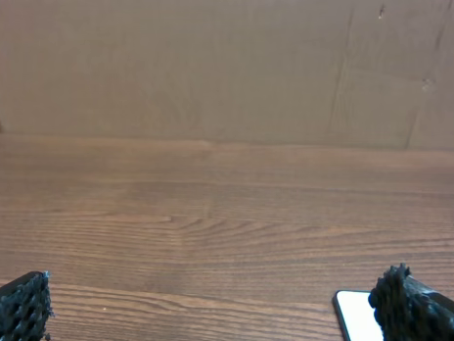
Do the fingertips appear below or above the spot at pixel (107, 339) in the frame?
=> Above.
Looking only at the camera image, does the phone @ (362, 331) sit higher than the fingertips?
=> No.
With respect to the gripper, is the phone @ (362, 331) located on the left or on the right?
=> Right.
